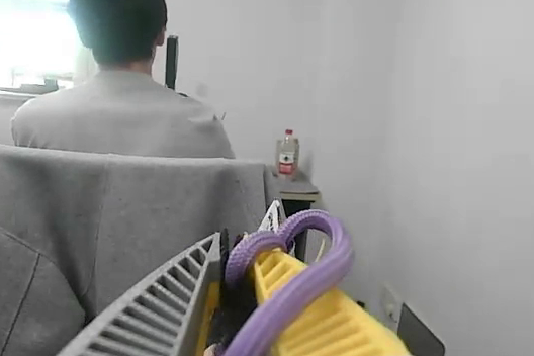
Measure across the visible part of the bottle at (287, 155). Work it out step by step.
Actual size ≈ 23.5 cm
Edges: (287, 129), (287, 179)
Size in pixels = 179 − 129 = 50 px
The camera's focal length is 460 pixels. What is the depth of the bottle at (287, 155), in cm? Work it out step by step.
Depth = focal length × actual size ÷ size in pixels = 460 × 23.5 ÷ 50 = 216.2 cm
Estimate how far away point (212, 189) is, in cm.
73.9
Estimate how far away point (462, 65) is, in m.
1.366
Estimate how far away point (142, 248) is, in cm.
69.7
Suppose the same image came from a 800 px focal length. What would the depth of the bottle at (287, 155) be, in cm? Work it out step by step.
Depth = focal length × actual size ÷ size in pixels = 800 × 23.5 ÷ 50 = 376.0 cm
